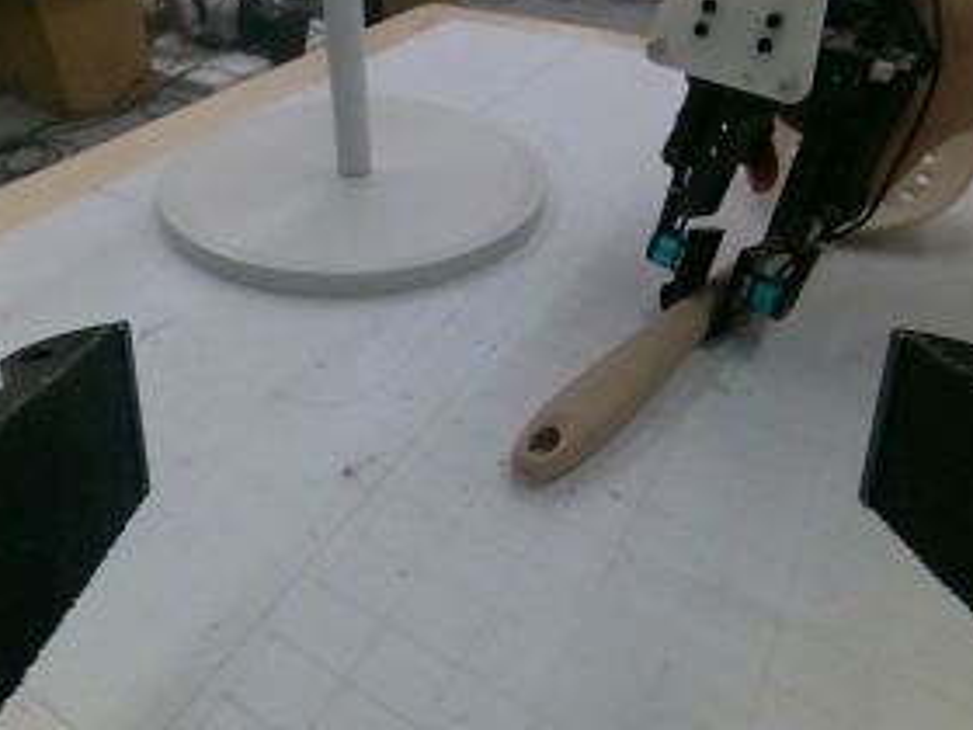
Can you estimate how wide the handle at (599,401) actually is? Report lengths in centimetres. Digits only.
2.1
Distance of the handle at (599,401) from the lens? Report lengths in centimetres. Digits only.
26.2
